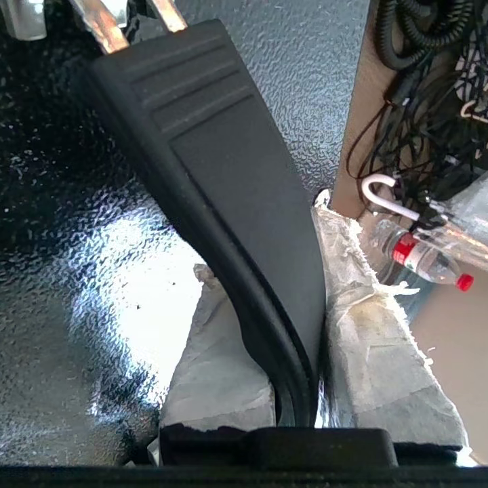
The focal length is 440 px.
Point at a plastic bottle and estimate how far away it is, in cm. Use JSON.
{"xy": [410, 251], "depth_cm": 83.7}
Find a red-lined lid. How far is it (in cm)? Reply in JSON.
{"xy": [464, 282], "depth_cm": 79.8}
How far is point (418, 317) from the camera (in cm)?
93.0
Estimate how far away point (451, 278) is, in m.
0.818
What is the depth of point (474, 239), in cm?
70.4
